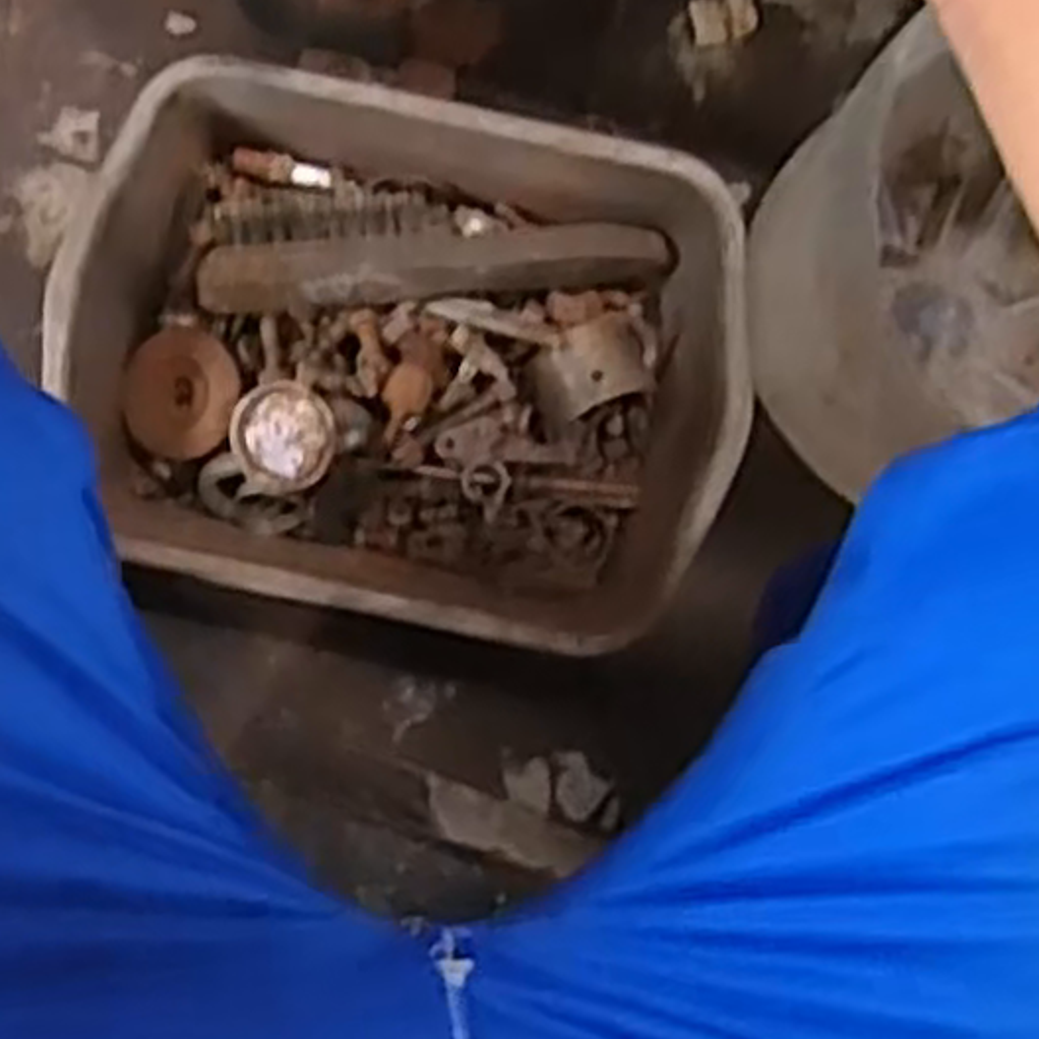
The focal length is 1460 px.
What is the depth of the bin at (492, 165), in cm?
79.1
